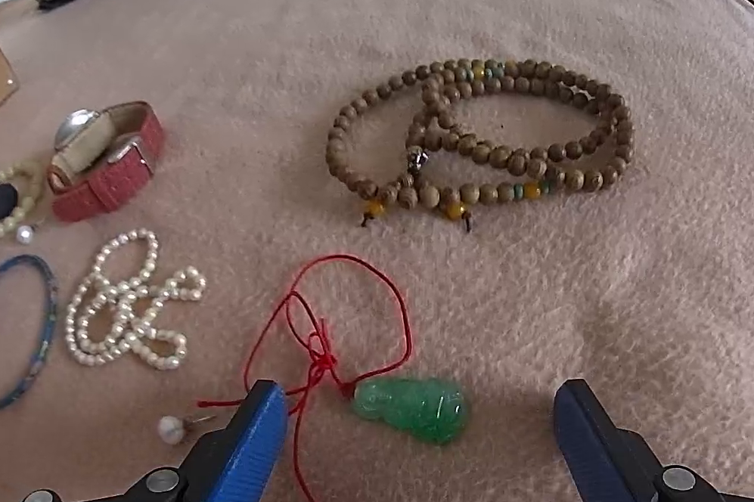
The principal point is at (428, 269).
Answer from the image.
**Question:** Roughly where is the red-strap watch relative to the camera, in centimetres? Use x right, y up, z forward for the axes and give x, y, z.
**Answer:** (-12.4, 3.7, 14.9)

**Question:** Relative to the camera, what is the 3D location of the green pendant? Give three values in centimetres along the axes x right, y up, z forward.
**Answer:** (0.2, -3.7, 11.6)

